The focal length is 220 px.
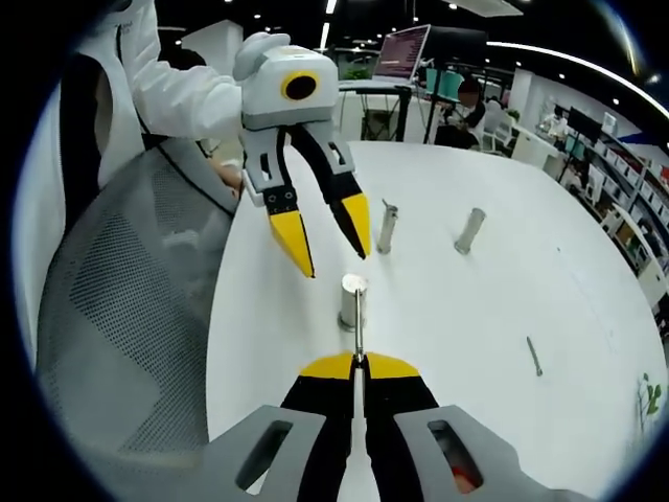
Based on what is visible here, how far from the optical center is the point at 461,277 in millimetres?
249

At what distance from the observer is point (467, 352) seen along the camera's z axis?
0.599 ft

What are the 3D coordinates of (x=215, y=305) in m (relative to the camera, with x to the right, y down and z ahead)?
(-0.144, 0.054, 0.209)

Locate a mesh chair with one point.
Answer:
[137, 315]

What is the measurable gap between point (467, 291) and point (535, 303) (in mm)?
119

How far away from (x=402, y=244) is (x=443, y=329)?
12.6 centimetres

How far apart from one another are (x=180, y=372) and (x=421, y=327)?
0.826 ft

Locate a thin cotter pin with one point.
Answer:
(358,325)

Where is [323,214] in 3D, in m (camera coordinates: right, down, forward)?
(-0.036, -0.061, 0.321)

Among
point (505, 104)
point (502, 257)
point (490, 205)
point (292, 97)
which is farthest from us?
point (505, 104)

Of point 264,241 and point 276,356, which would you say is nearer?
point 276,356

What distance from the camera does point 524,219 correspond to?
0.361 meters

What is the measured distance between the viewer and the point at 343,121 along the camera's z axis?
1793mm

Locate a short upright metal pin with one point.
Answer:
[352, 301]

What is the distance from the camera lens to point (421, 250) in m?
0.279

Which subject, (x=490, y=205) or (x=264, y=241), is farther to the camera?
(x=490, y=205)

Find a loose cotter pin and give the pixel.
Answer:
(533,357)

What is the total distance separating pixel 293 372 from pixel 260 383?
31 millimetres

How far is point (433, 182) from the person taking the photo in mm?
417

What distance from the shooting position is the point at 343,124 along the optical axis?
1816 mm

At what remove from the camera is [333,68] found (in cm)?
11.8
